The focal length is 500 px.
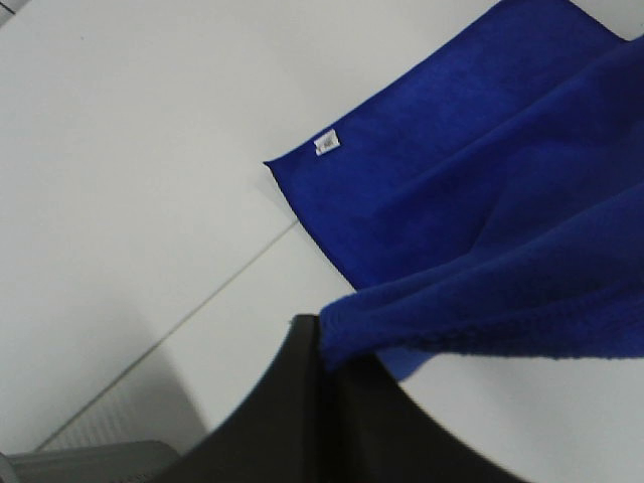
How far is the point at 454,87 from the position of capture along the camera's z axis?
0.500 meters

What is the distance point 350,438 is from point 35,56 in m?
0.837

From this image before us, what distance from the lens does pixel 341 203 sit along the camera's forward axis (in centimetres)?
49.8

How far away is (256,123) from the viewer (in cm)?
57.2

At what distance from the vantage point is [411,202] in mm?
470

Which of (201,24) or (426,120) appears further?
(201,24)

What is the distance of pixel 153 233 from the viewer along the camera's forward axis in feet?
1.878

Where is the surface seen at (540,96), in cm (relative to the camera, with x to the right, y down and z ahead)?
(20.5, -11.5, 46.6)

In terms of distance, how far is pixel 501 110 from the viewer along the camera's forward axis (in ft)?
1.559

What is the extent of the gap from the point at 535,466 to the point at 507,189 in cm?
22.4

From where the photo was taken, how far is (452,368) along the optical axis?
0.422 meters

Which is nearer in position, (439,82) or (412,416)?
(412,416)

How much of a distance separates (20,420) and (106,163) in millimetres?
308

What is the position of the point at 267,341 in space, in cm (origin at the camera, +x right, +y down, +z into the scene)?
(-5.2, 11.9, 48.4)

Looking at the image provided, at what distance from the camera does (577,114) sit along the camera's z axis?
444 millimetres

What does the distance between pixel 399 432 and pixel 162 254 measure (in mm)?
524

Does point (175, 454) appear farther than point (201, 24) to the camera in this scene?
No
